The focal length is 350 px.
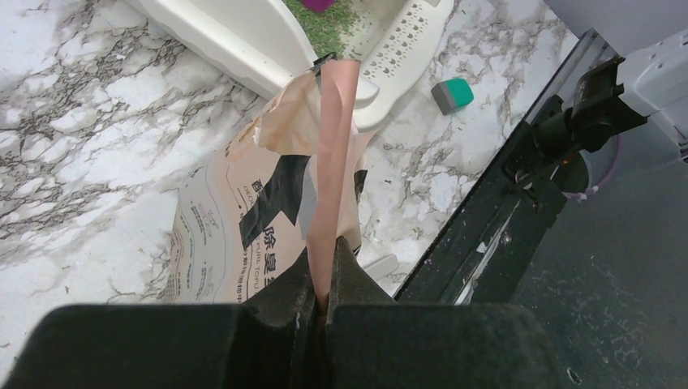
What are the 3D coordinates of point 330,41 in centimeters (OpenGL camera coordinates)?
(-2.2, 20.7, -46.2)

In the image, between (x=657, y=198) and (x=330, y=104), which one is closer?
(x=330, y=104)

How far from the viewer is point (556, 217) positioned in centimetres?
52.0

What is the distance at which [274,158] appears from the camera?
162 millimetres

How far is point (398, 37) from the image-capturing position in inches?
15.84

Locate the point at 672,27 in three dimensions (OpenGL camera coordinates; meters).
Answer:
(0.560, 0.296, -0.602)

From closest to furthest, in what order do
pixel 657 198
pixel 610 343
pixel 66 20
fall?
pixel 66 20 → pixel 610 343 → pixel 657 198

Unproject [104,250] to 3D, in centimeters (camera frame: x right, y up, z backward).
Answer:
(-22.6, -4.8, -32.4)

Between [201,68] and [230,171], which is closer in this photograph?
[230,171]

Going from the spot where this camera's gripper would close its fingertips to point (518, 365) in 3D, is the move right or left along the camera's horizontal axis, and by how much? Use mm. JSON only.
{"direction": "right", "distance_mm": 22}

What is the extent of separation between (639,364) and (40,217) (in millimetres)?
759

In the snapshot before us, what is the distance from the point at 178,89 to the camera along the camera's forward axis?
385 mm

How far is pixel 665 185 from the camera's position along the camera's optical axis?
2.081ft

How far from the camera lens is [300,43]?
0.310m

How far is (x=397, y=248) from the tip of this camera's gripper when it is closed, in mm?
287

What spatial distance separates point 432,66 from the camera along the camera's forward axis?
0.518m

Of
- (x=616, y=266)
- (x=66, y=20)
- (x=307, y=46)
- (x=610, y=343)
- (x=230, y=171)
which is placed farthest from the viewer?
(x=616, y=266)

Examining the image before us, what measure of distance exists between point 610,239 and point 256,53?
0.582m

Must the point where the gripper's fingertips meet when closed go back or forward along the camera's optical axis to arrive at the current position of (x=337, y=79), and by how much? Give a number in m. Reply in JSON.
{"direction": "back", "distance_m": 0.077}

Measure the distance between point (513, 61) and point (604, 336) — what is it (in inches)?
17.51

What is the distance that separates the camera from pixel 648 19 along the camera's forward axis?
24.08 inches

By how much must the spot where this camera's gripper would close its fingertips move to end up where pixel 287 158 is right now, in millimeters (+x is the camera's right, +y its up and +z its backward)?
(-19, 37, -8)

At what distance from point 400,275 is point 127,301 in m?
0.281

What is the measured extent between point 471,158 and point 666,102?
8.51 inches

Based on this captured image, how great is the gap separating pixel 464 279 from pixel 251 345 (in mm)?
444

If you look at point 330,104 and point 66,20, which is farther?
point 66,20

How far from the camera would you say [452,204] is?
46.7cm
